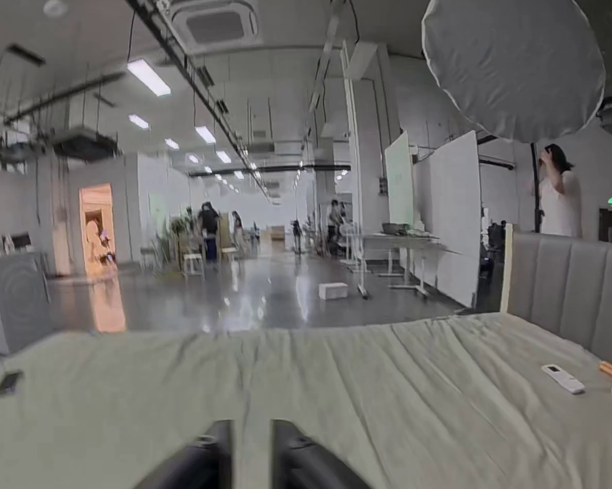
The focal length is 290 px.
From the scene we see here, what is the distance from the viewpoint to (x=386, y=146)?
5992mm

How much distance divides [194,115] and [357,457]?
8.067 m

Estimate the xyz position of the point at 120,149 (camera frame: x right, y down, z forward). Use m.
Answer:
(-4.785, -2.768, 6.601)

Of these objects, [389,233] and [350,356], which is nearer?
[350,356]

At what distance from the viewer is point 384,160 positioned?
608.6 cm

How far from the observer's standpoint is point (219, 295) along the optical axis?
3.729 metres

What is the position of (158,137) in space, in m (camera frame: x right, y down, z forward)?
(-3.919, -3.171, 7.220)

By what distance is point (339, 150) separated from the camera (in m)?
7.833

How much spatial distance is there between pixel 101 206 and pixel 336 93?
6591 mm

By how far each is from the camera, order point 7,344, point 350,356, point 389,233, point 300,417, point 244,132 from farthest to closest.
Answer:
point 244,132
point 389,233
point 7,344
point 350,356
point 300,417

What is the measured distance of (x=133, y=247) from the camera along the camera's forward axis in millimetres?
6325

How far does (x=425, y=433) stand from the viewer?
0.431 m

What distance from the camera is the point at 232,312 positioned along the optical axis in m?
2.943

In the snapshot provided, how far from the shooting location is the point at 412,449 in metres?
0.391

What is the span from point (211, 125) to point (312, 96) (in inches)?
108.25

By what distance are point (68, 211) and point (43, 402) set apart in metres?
7.901

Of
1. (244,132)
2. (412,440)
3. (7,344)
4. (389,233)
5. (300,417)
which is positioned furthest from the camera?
(244,132)

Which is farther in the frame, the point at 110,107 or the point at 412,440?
the point at 110,107

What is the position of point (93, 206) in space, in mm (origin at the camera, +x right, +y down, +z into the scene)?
(-5414, -1212, 6268)

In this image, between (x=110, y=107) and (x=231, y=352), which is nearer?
(x=231, y=352)

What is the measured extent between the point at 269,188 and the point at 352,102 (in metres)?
3.024

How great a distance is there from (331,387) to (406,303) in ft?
9.208

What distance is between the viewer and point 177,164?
25.534 ft
